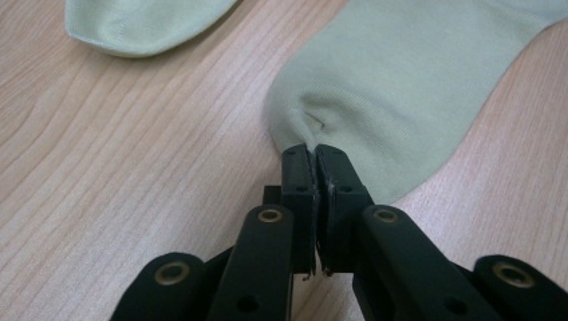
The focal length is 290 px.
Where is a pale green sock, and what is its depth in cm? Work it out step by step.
Position in the image: (133, 28)
Edges: (66, 28), (205, 28)
Size in pixels = 205 - 66 = 139 px
Physical size ≈ 6.2 cm
Distance = focal length · physical size / size in pixels = 290 · 6.2 / 139 = 12.9 cm
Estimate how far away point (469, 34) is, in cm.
13.7
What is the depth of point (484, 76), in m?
0.130
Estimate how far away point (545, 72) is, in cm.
13.2
